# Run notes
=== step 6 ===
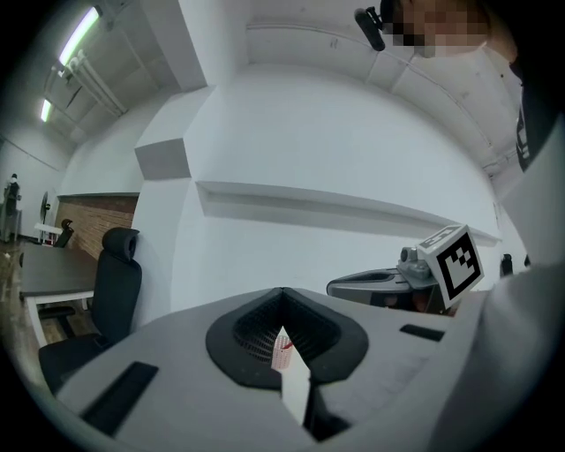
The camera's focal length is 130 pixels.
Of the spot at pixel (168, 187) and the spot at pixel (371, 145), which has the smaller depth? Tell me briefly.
The spot at pixel (168, 187), I think.

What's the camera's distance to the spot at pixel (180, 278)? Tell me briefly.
53 centimetres, roughly.

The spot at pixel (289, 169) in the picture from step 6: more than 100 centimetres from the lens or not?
No.

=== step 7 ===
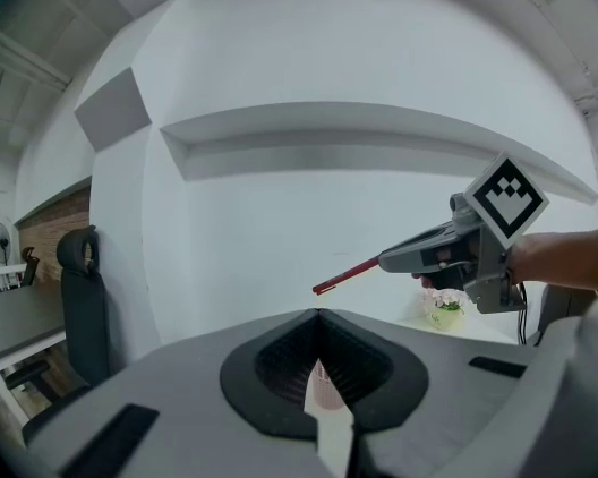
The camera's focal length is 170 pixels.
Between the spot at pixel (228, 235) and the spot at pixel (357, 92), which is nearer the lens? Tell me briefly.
The spot at pixel (357, 92) is in front.

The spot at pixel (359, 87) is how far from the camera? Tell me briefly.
The spot at pixel (359, 87) sits about 35 centimetres away.

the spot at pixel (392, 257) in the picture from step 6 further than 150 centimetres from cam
No.

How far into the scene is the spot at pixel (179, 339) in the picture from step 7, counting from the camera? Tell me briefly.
Somewhere near 51 centimetres.

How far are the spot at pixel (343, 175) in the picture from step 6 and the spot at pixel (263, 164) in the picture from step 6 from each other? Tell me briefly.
The distance is about 40 centimetres.

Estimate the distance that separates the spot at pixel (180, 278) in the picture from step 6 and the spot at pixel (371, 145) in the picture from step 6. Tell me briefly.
They're about 130 centimetres apart.

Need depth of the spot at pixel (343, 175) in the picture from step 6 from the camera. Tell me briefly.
Close to 61 centimetres.

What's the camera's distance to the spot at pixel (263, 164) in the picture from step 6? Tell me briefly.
About 62 centimetres.

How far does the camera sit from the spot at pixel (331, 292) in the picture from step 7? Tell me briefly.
It's roughly 57 centimetres from the lens.

